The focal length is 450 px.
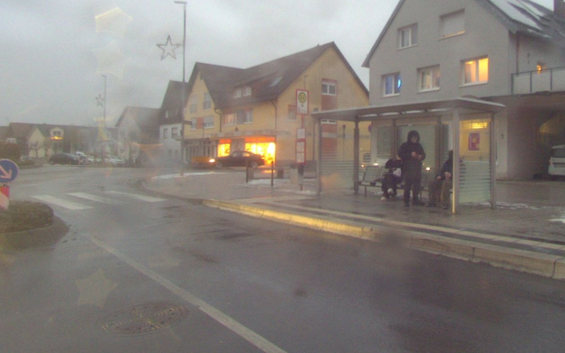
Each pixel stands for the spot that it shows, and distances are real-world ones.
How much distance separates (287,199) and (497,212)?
524 centimetres

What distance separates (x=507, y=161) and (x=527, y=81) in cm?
391

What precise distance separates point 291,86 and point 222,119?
11.8m

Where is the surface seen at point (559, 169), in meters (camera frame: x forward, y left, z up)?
(20.99, -13.47, 0.31)

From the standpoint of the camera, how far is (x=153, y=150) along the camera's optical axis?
78.1 m

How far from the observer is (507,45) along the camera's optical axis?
69.1ft

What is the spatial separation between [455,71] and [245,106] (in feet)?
85.7

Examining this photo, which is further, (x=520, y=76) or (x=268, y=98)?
(x=268, y=98)

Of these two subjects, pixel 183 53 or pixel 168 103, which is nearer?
pixel 183 53

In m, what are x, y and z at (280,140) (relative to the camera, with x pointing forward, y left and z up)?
(41.15, 0.16, 3.21)

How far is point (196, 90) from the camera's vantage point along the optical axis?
56.6 metres

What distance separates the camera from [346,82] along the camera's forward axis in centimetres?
4535

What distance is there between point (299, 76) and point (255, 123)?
6.36 metres

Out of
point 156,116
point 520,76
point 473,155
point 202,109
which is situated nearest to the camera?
point 473,155

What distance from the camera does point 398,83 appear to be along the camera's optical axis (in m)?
28.1

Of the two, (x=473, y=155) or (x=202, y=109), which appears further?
(x=202, y=109)

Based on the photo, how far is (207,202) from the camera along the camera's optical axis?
39.3 ft

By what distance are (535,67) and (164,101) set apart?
56451mm

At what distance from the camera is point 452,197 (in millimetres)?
9871

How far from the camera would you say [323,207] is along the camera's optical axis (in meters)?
10.2

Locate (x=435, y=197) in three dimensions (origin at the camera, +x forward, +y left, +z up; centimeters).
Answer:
(1017, -351, -47)

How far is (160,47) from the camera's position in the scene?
22147 millimetres

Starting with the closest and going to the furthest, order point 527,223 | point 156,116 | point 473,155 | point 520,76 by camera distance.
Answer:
point 527,223
point 473,155
point 520,76
point 156,116
